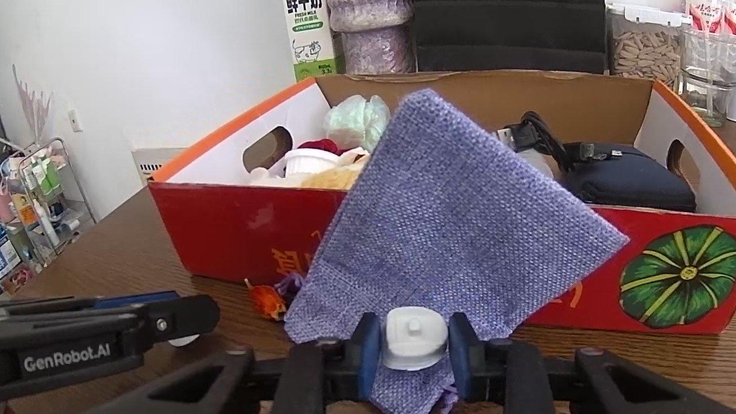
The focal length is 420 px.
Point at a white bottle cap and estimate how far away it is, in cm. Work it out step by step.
Location: (414, 336)
Endpoints: (414, 306), (414, 370)
Size in pixels = 370 - 306 = 64 px
Physical size: about 2.0 cm
Distance from the camera = focal length * physical size / size in pixels = 420 * 2.0 / 64 = 13.1 cm
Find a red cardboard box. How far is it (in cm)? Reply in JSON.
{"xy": [682, 273], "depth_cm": 14.9}
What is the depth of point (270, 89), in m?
0.79
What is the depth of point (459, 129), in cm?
12.4
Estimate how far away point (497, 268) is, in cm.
16.1
